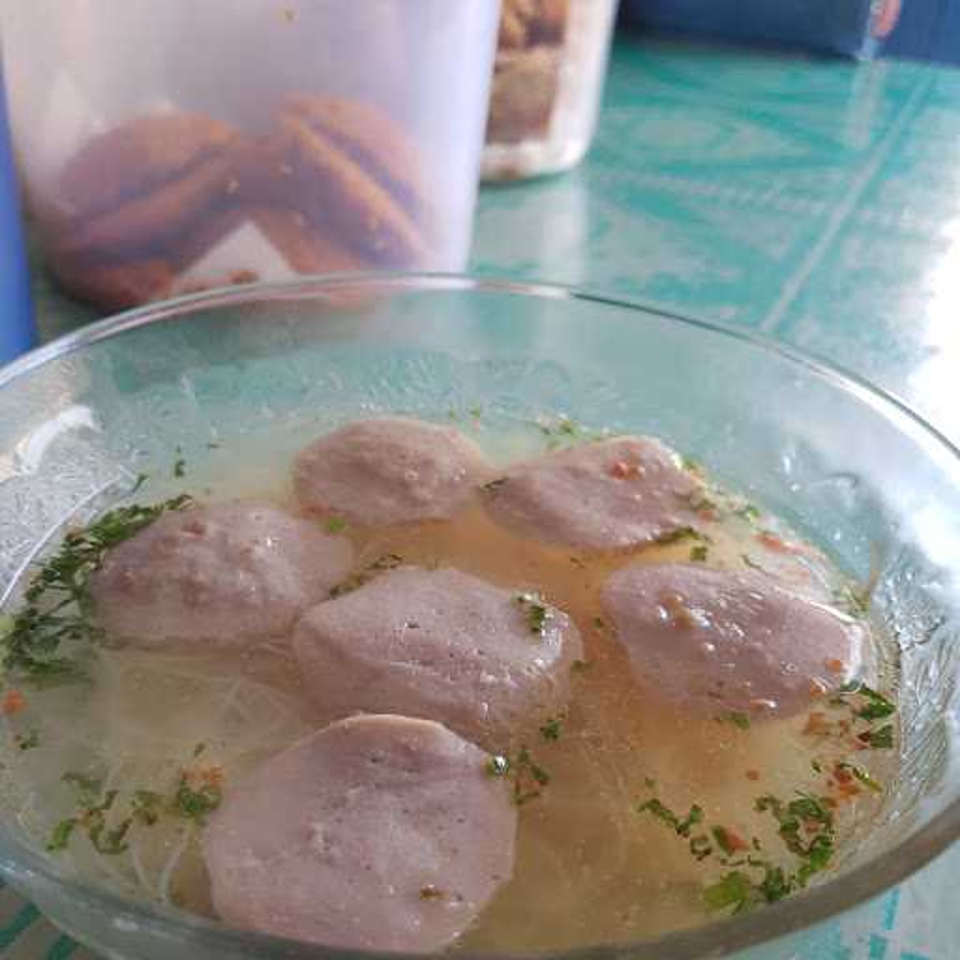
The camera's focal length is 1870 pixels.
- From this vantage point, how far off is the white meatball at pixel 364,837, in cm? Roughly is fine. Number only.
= 23
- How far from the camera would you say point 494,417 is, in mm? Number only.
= 316
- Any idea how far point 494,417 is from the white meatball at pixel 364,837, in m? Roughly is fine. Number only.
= 0.11
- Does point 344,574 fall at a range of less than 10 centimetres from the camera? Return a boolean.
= False
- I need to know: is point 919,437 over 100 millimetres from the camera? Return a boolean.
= True
